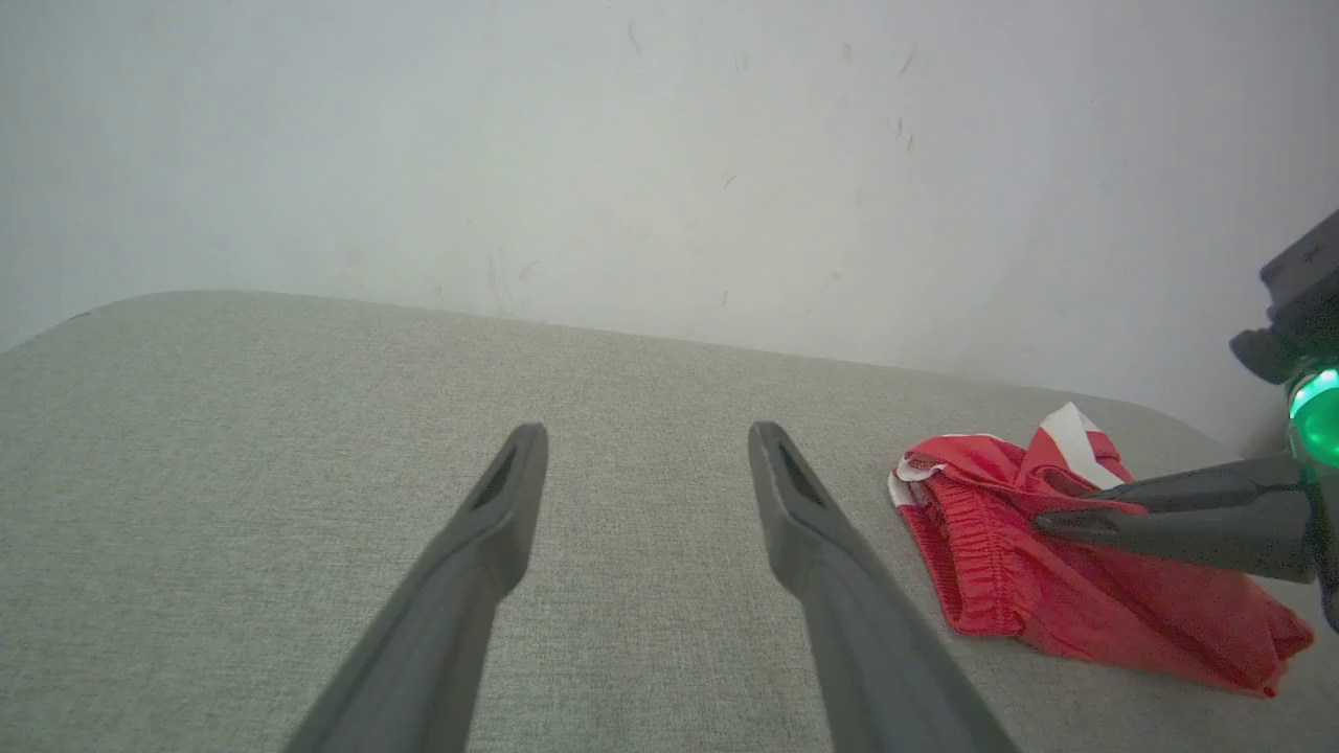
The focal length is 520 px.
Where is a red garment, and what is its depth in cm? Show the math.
Pixel: (1099, 605)
Edge pixels: (932, 439), (1184, 678)
Apparent size = √((1184 − 932)² + (678 − 439)²) = 347 px
Real size ≈ 15.1 cm
Distance from the camera = focal length × real size ÷ apparent size = 520 × 15.1 ÷ 347 = 22.6 cm
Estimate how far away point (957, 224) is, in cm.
58.1
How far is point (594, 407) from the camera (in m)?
0.32
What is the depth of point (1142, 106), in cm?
52.6
